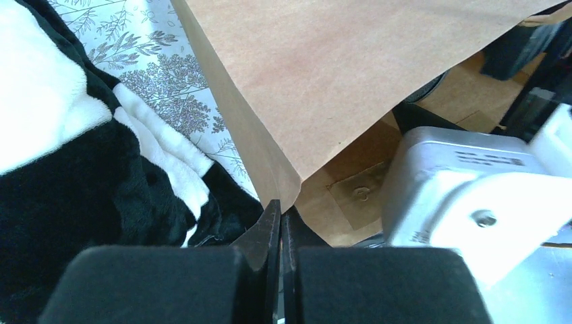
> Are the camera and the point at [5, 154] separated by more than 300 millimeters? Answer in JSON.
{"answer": false}
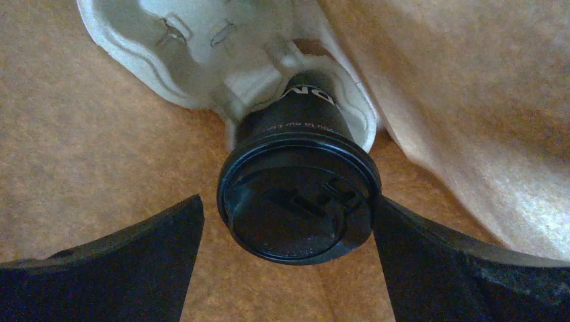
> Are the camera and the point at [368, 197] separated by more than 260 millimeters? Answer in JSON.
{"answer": false}
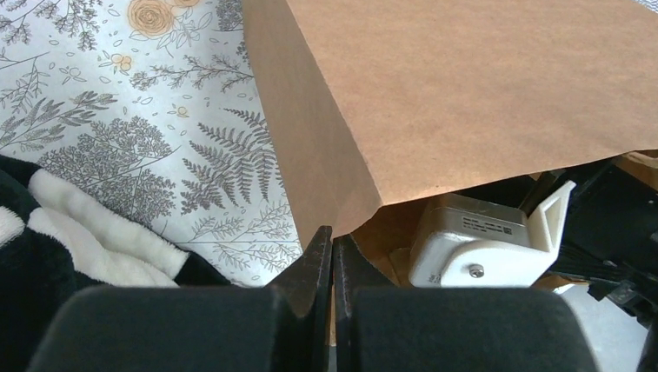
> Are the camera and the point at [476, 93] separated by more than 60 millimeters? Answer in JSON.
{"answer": true}
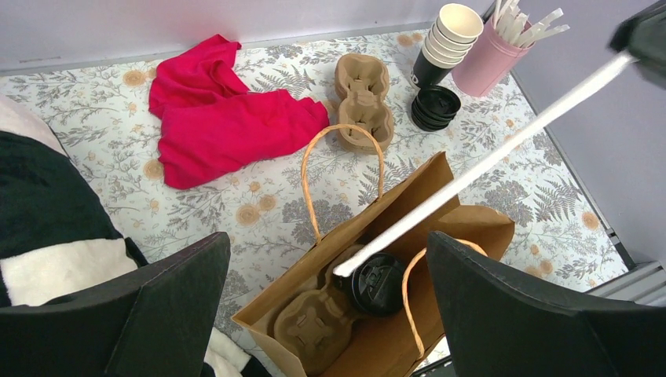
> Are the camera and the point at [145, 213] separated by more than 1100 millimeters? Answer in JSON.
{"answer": false}
